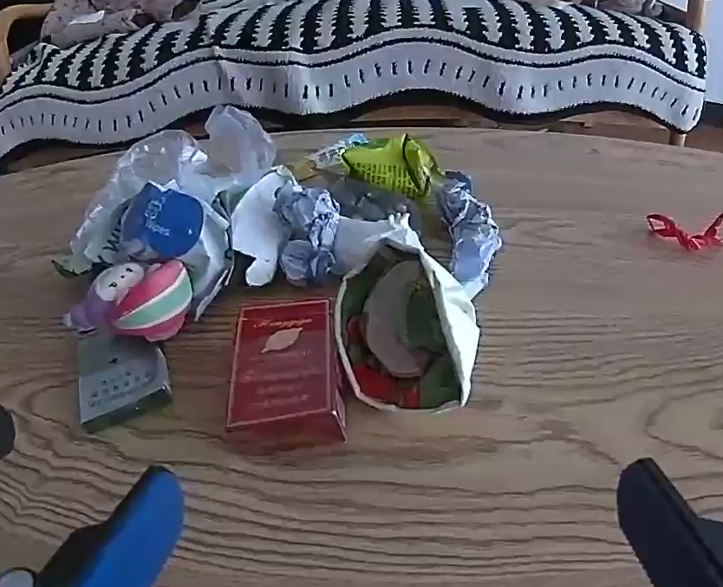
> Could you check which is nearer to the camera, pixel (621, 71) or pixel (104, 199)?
pixel (104, 199)
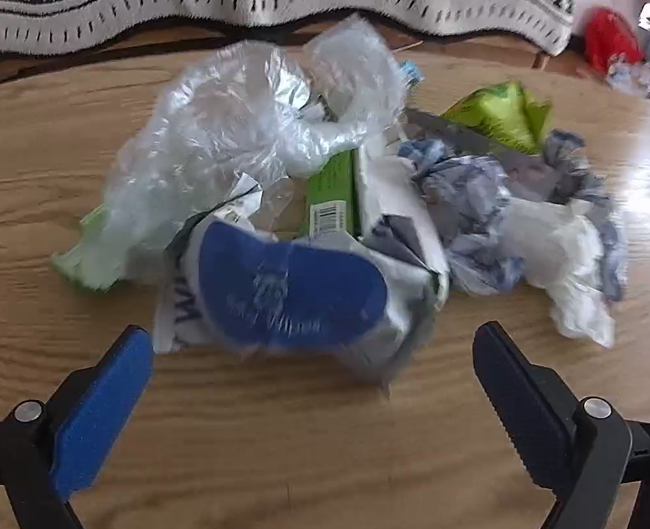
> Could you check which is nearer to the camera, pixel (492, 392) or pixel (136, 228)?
pixel (492, 392)
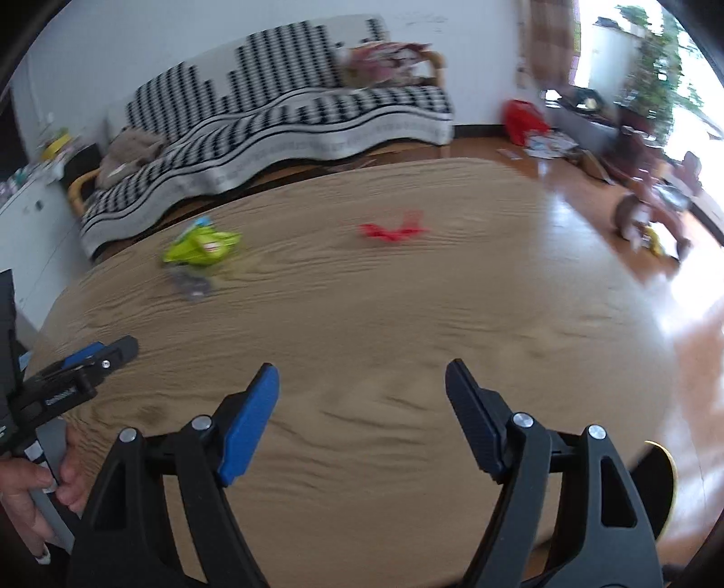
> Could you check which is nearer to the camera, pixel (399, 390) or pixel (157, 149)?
pixel (399, 390)
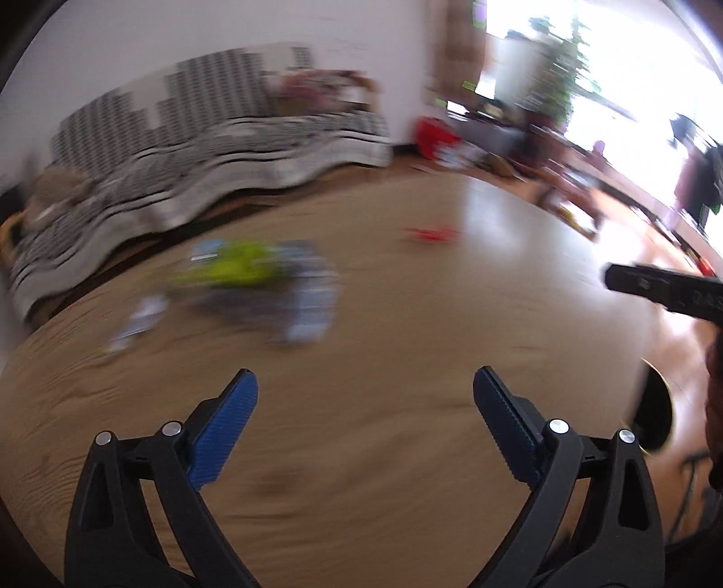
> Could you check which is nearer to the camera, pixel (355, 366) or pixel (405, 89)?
pixel (355, 366)
